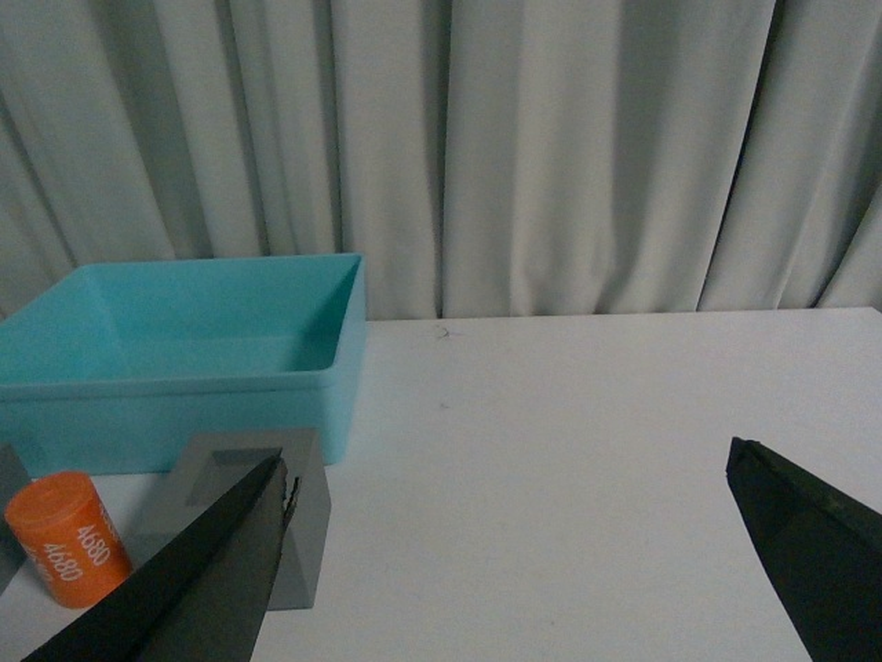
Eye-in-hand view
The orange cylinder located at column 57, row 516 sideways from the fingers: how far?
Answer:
240 mm to the left.
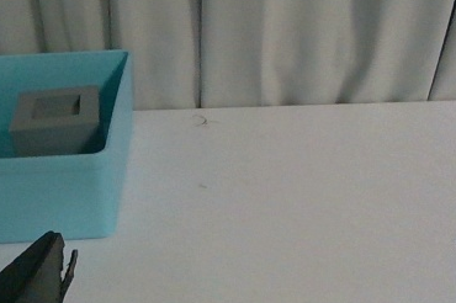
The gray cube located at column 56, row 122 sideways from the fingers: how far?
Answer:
158 mm to the left.
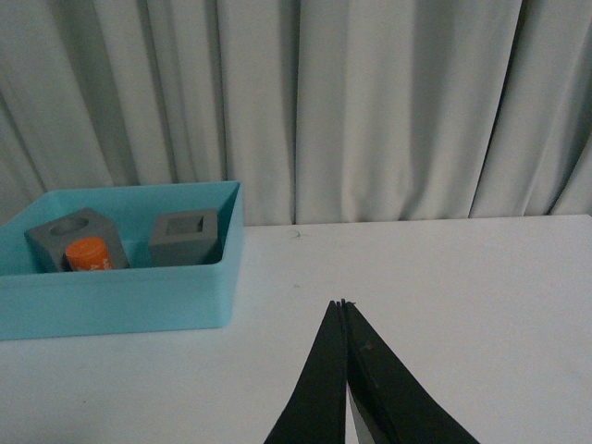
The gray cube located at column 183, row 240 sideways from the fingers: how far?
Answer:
158 mm to the left.
